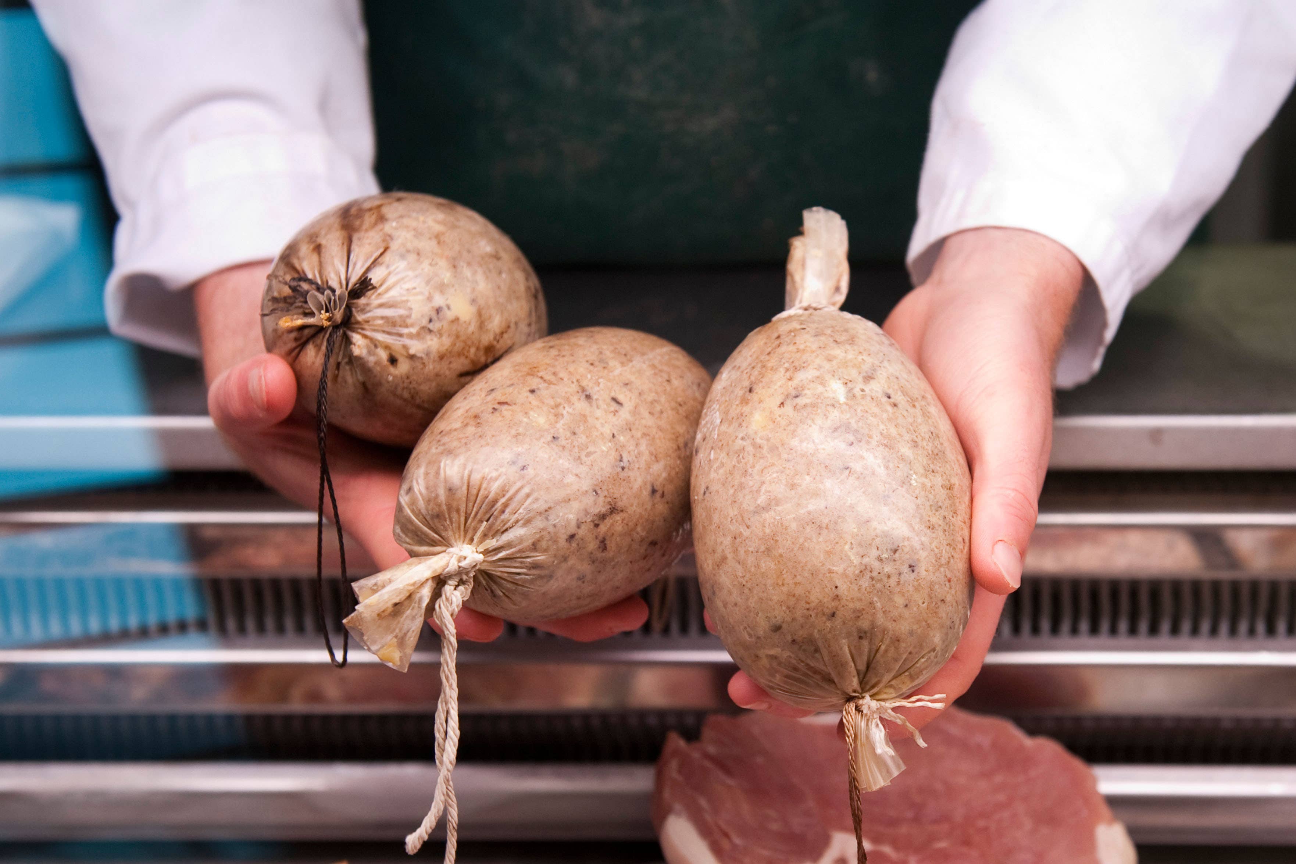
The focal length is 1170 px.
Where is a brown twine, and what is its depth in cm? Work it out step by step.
Pixel: (325, 320)
Endpoints: (325, 285), (337, 666)
Size in pixels = √((337 − 325)² + (666 − 285)²) = 381 px
Physical size ≈ 15.4 cm
Distance from the camera = focal length × physical size / size in pixels = 1170 × 15.4 / 381 = 47.3 cm
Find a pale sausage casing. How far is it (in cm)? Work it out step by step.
Pixel: (832, 504)
Endpoints: (805, 217), (863, 784)
Size in pixels = √((863 − 805)² + (784 − 217)²) = 570 px
Physical size ≈ 20.2 cm
Distance from the camera = focal length × physical size / size in pixels = 1170 × 20.2 / 570 = 41.5 cm
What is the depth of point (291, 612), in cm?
65.0
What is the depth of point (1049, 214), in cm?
61.4
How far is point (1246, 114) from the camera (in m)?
0.660
